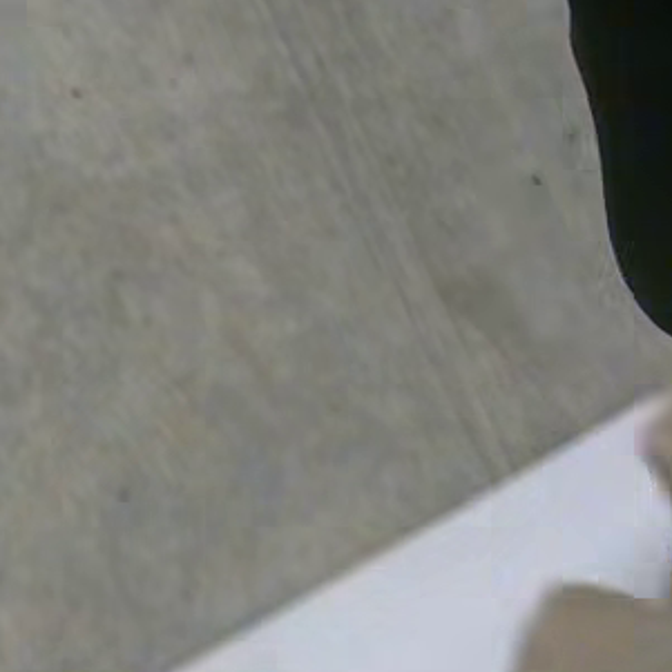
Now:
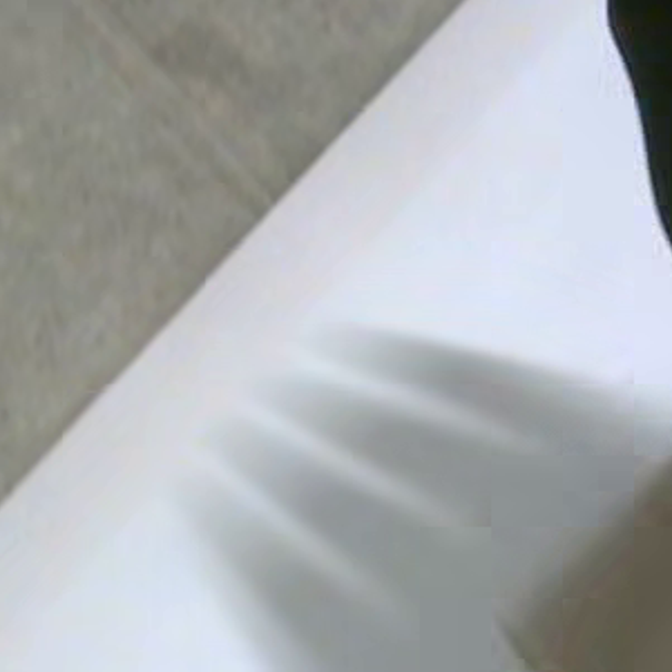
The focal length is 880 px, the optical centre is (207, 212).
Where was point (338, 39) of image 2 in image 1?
[624, 329]
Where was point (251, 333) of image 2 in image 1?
[476, 621]
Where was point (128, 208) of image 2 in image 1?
[370, 431]
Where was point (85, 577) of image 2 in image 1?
out of view
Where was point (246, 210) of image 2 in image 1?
[481, 470]
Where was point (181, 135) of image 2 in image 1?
[443, 375]
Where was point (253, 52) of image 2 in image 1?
[536, 317]
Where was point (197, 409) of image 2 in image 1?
out of view
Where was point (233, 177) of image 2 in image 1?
[478, 433]
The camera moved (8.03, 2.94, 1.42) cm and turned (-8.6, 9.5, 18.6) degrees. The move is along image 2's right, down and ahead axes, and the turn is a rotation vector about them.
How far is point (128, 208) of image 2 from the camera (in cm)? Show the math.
Match in image 1: (370, 431)
Lens distortion: small
With the camera's turn undone = (370, 431) rotated by (8.6, -9.5, -18.6) degrees = (260, 256)
Shift in x = 260 − 128 = 132 px
Pixels from centre = 260 − 207 = 53 px
Depth = (focal length × move right − pixels from centre × move ahead) / shift = (880 × 8.03 − 53 × 1.42) / 132 = (7066.4 − 75.26) / 132 = 6991.14 / 132 = 53.0 cm
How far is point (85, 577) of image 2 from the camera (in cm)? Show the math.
Match in image 1: out of view, so can't triangulate
Depth ≈ 37.5 cm
